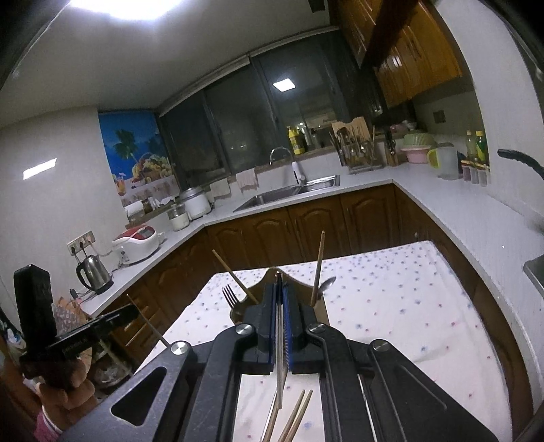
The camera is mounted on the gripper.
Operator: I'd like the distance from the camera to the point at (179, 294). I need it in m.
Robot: 1.27 m.
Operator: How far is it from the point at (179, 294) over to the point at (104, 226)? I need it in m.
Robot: 0.85 m.
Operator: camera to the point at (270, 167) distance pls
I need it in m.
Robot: 1.86 m.
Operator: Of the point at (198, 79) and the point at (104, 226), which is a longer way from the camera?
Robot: The point at (198, 79).
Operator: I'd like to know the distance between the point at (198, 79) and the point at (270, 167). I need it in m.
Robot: 1.37 m.
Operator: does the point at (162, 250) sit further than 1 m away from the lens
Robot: Yes.
